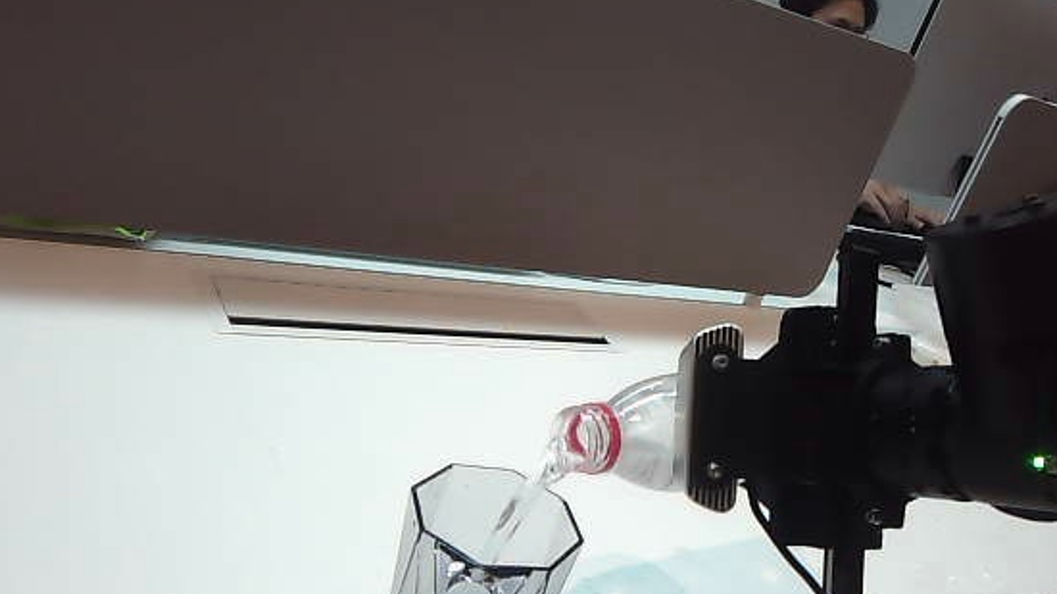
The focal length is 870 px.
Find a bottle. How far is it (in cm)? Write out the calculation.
Location: (629, 435)
Edge pixels: (552, 432), (683, 432)
Size in the image = 683 - 552 = 131 px
Real size ~ 6.3 cm
Depth = focal length * real size / size in the image = 870 * 6.3 / 131 = 41.8 cm
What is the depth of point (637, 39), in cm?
87.0
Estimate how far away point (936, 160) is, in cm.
155.4
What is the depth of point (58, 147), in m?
0.710
